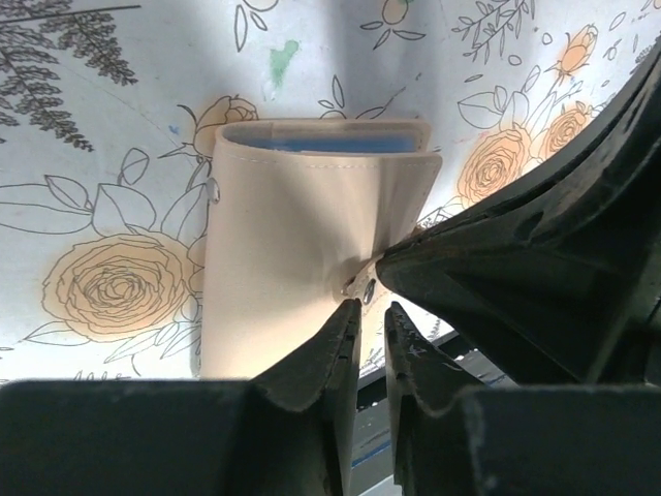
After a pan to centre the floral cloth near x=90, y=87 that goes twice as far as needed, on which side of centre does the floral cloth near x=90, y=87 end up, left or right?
right
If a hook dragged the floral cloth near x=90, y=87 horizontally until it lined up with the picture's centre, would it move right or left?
right
